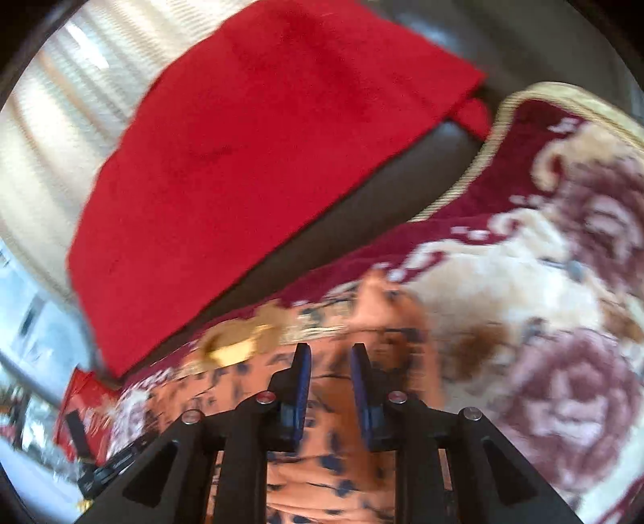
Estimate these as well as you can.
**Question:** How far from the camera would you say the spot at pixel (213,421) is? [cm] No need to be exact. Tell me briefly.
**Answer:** It's roughly 7 cm from the lens.

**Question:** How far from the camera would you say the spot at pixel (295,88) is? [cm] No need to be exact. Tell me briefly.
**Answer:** It's roughly 23 cm from the lens.

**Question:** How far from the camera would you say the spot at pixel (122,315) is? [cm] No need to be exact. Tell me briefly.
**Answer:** It's roughly 42 cm from the lens.

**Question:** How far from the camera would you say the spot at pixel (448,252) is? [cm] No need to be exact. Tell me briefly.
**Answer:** It's roughly 23 cm from the lens.

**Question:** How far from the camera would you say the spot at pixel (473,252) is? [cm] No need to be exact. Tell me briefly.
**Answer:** It's roughly 22 cm from the lens.

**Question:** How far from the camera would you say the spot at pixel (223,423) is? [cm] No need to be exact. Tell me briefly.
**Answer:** It's roughly 7 cm from the lens.

